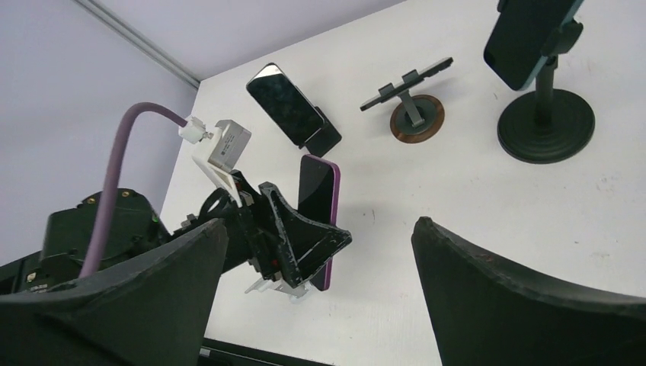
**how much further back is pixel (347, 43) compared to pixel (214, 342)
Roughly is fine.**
About 122 mm

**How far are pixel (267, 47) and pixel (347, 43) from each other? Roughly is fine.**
About 269 mm

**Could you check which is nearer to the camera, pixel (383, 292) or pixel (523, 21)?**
Pixel (523, 21)

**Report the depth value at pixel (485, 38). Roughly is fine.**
About 560 mm

